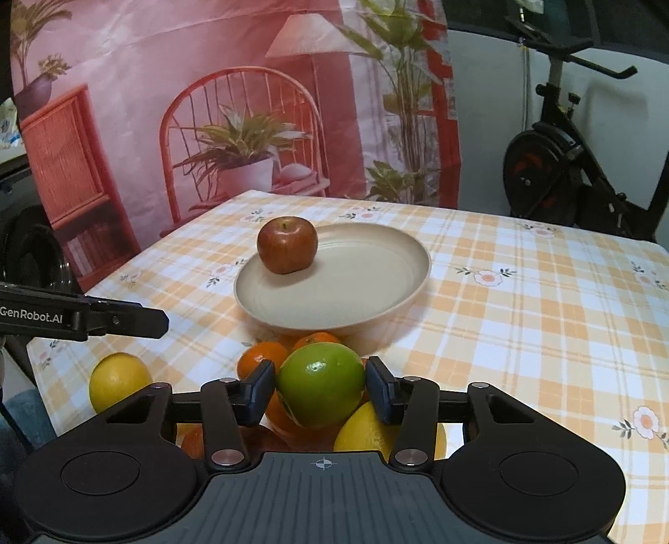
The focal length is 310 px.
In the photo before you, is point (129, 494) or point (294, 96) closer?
point (129, 494)

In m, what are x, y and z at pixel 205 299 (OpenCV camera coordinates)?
(-0.131, 0.008, 0.343)

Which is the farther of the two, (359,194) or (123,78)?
(359,194)

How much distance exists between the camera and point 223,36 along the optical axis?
20.27 inches

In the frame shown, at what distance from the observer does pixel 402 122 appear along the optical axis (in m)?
0.802

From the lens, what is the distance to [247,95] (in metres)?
0.619

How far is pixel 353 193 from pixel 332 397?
2.695 ft

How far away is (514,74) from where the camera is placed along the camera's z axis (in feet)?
3.380

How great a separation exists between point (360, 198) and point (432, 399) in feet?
2.834

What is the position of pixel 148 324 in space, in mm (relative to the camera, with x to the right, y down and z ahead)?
(-104, 19, 169)

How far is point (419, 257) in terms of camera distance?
306 mm

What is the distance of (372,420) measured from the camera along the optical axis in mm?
113

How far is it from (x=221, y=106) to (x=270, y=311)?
1.901 feet

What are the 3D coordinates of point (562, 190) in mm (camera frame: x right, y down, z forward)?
(949, -402, 901)

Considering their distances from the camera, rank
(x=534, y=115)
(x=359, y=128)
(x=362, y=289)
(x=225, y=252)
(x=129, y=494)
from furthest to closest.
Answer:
(x=534, y=115)
(x=359, y=128)
(x=225, y=252)
(x=362, y=289)
(x=129, y=494)

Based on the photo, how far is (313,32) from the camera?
582 millimetres

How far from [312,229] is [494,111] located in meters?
1.416

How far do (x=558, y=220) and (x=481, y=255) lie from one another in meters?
1.053

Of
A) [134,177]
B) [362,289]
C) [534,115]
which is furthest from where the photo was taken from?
[534,115]

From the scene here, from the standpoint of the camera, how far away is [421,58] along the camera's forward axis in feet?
2.325

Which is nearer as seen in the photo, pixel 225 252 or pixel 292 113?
pixel 225 252

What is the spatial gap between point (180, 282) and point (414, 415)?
1.251ft

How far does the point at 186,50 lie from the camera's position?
50.1 centimetres
